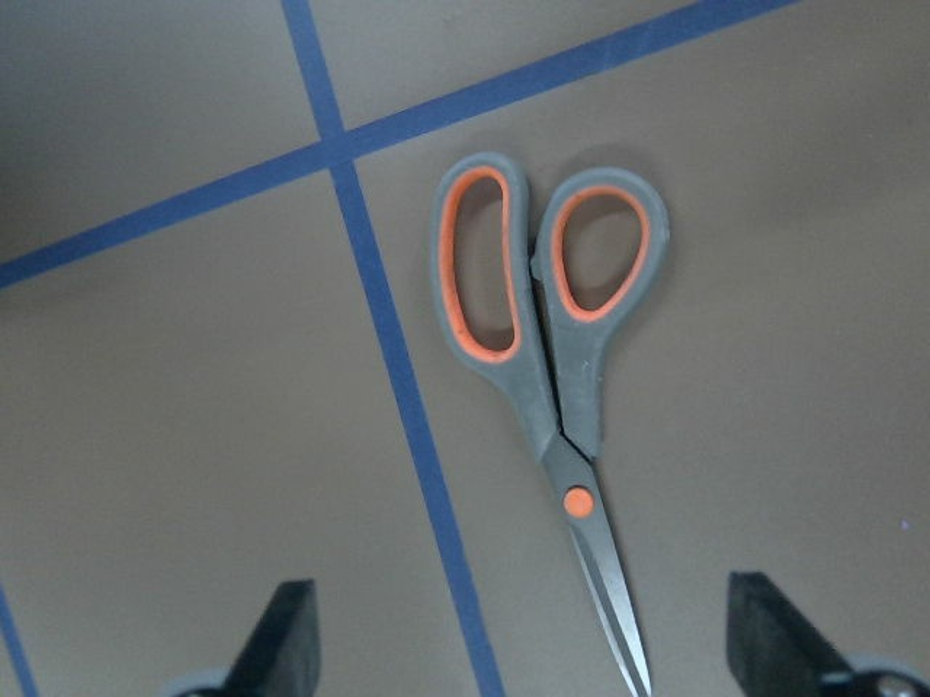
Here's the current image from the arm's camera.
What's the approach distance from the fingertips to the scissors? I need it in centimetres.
7.5 cm.
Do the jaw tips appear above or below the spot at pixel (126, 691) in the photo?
Above.
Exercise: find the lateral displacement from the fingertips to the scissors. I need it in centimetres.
Right by 1.7 cm.
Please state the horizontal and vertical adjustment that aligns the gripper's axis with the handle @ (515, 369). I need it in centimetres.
Right by 0.3 cm and up by 4.4 cm.
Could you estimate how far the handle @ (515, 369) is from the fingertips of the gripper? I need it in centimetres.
8.2 cm.
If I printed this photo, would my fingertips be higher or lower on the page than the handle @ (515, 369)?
Lower.
